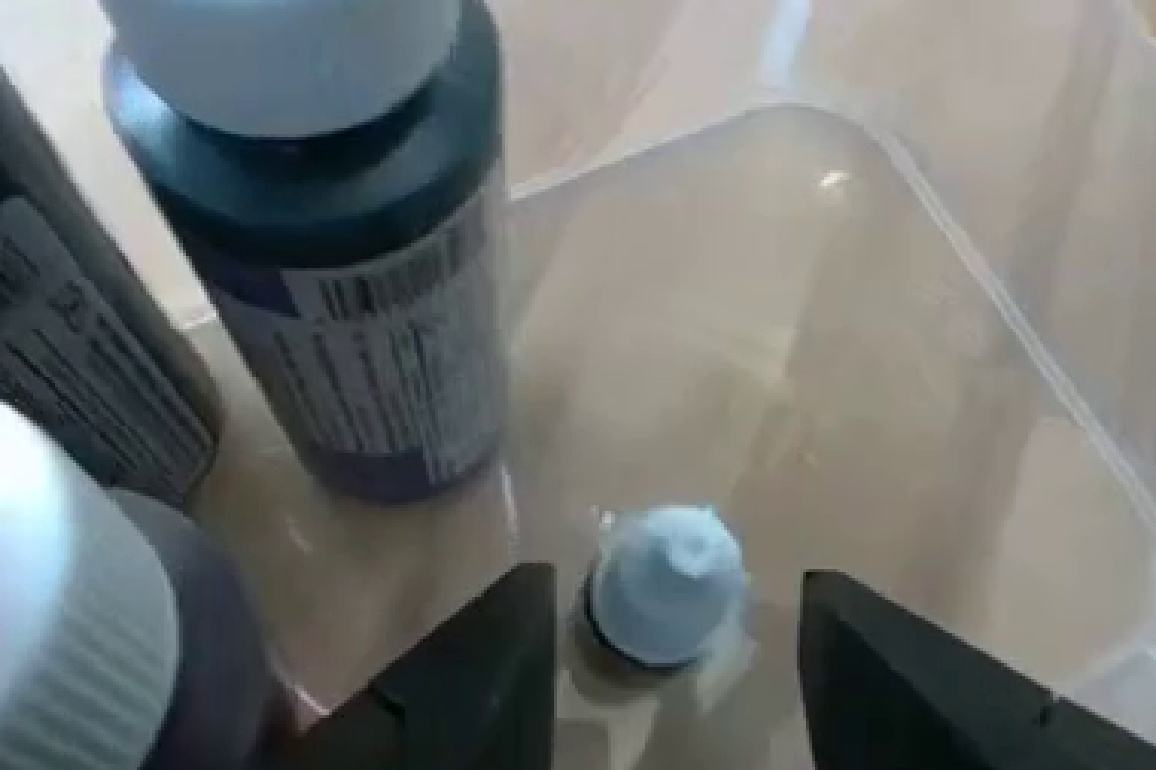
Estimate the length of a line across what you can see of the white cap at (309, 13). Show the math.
True size ≈ 2.8 cm
Endpoints: (107, 13), (457, 13)
Apparent size = 457 − 107 = 350 px
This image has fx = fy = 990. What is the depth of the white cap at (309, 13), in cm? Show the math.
Distance from the camera = focal length × true size / apparent size = 990 × 2.8 / 350 = 7.9 cm
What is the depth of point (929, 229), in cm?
18.8
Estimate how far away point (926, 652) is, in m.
0.084
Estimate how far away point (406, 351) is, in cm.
11.3
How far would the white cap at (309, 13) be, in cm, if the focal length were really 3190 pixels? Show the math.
Distance from the camera = focal length × true size / apparent size = 3190 × 2.8 / 350 = 25.5 cm
